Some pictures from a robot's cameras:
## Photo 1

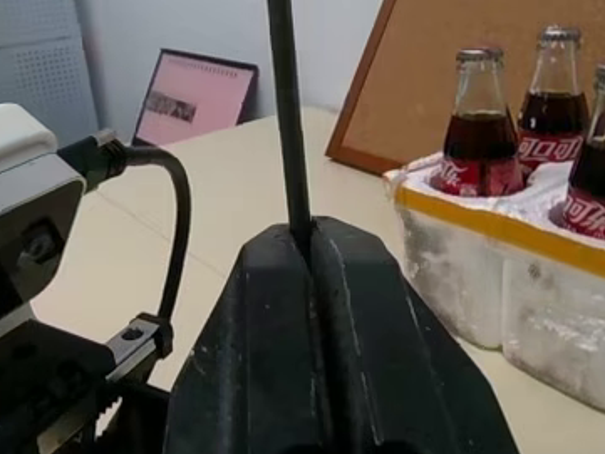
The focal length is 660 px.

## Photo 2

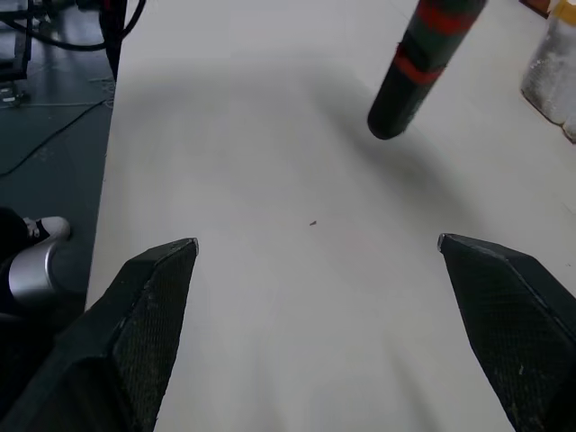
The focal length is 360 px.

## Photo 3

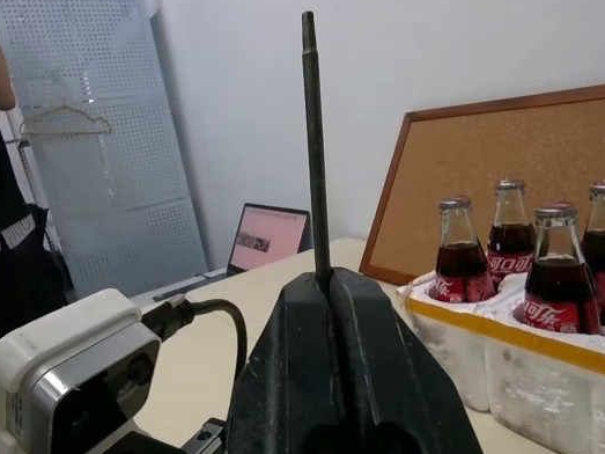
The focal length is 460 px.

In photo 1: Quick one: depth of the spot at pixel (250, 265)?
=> The distance between the camera and the spot at pixel (250, 265) comes out to 0.08 metres.
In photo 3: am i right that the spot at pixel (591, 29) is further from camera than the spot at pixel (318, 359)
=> Yes.
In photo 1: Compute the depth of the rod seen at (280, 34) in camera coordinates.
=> The depth of the rod seen at (280, 34) is 0.10 metres.
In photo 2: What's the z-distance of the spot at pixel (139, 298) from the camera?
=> The estimated depth of the spot at pixel (139, 298) from the camera is 0.07 metres.
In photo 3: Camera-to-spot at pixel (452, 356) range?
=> As far as I can tell, the spot at pixel (452, 356) is 0.40 metres from the camera.
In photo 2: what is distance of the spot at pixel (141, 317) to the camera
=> The spot at pixel (141, 317) lies at roughly 0.07 metres from the camera.
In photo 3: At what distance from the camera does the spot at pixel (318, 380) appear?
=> The estimated depth of the spot at pixel (318, 380) from the camera is 0.06 metres.
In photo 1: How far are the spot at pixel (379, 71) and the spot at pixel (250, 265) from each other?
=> Between the spot at pixel (379, 71) and the spot at pixel (250, 265), the distance is 0.70 metres.
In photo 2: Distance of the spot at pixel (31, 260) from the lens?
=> Along the camera's viewing axis, the spot at pixel (31, 260) is 0.37 metres out.
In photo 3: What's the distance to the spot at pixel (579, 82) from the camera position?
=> Seen from the camera, the spot at pixel (579, 82) lies at a depth of 0.61 metres.
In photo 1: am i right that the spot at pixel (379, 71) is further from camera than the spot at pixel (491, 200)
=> Yes.
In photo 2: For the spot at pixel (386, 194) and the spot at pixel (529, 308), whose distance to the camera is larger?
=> Measured from the camera, the farther of the spot at pixel (386, 194) and the spot at pixel (529, 308) is the spot at pixel (386, 194).
